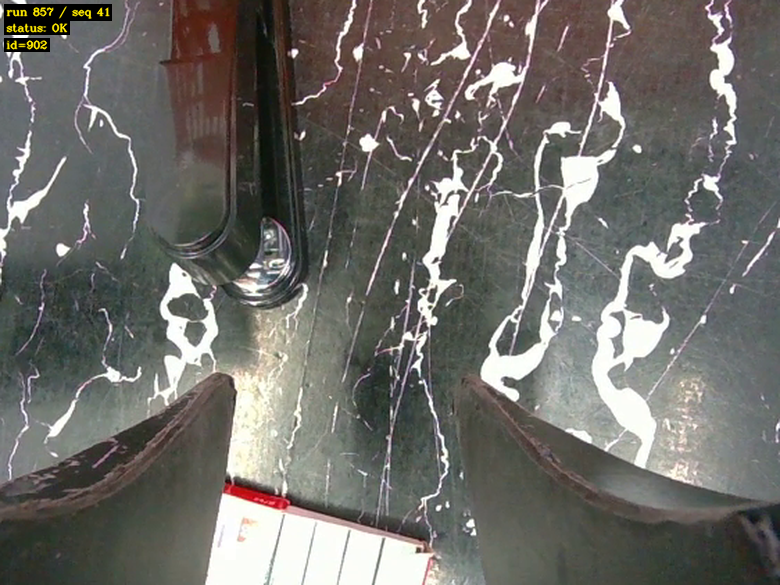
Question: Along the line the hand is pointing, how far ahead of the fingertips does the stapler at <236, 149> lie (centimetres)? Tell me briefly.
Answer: 5.4 centimetres more.

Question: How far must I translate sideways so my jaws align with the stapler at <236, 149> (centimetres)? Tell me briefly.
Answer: Estimate: 3.1 centimetres to the left.

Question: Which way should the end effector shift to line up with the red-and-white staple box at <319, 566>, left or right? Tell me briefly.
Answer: From what I can see, left.

